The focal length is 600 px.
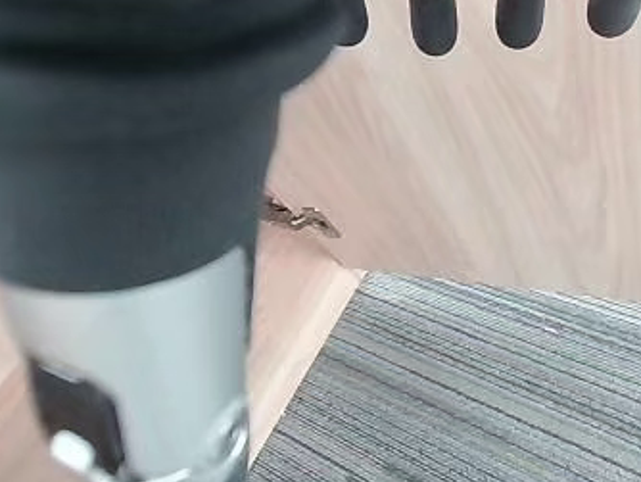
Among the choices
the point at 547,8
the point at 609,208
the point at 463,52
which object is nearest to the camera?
the point at 547,8

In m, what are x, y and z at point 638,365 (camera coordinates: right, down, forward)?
(0.306, 0.121, 0.561)

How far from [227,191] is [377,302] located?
0.67 metres

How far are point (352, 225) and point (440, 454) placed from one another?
24.3cm

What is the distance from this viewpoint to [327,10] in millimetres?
62

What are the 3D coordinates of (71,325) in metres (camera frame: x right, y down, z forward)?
(-0.025, 0.009, 0.067)

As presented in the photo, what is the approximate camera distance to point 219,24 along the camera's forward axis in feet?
0.18

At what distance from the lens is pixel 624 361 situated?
568mm

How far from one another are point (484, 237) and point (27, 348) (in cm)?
49.6

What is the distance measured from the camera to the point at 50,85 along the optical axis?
0.05m

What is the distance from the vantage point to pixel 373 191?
0.53 metres

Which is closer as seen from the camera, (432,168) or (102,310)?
(102,310)

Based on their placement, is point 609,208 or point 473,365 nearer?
point 609,208

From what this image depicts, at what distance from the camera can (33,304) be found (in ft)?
0.22

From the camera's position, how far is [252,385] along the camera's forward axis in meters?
0.69

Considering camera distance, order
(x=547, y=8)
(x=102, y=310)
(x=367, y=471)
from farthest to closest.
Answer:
(x=367, y=471) > (x=547, y=8) > (x=102, y=310)

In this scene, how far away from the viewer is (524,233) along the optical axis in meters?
0.50

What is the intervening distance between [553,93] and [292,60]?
0.31 m

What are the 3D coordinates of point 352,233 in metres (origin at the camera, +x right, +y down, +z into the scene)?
(0.034, -0.008, 0.639)

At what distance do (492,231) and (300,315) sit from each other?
0.28 metres

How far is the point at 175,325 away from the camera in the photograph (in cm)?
6.9

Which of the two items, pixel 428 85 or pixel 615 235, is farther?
pixel 615 235
